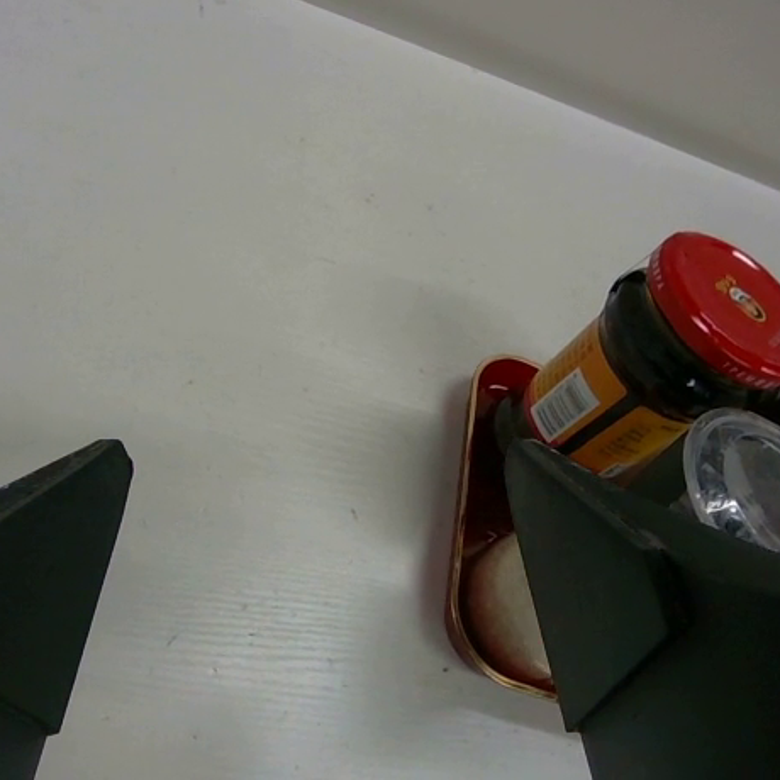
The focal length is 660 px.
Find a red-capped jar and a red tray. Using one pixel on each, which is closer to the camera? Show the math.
Red-capped jar: pixel (696, 329), depth ≈ 21.8 cm
Red tray: pixel (485, 521), depth ≈ 30.2 cm
Depths: 21.8 < 30.2
Closer: red-capped jar
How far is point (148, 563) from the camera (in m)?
0.248
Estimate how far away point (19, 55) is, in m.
0.373
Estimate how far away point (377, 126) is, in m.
0.457
